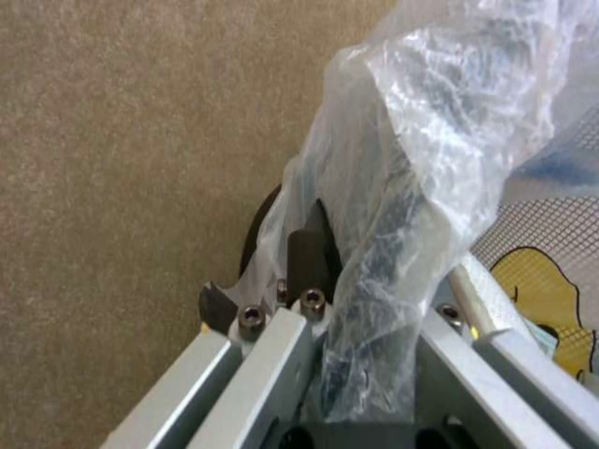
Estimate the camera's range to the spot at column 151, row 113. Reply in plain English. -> The camera is 36.6 centimeters from the spot at column 151, row 113.
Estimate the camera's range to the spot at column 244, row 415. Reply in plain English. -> The camera is 6.9 centimeters from the spot at column 244, row 415.
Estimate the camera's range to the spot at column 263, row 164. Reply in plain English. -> The camera is 41.2 centimeters from the spot at column 263, row 164.
